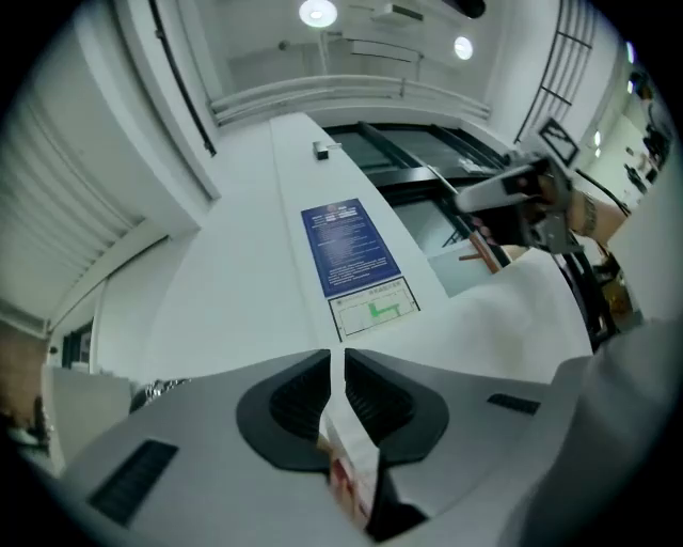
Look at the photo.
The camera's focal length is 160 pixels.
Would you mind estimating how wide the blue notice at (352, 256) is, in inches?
11.3
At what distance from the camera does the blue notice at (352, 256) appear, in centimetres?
63.3
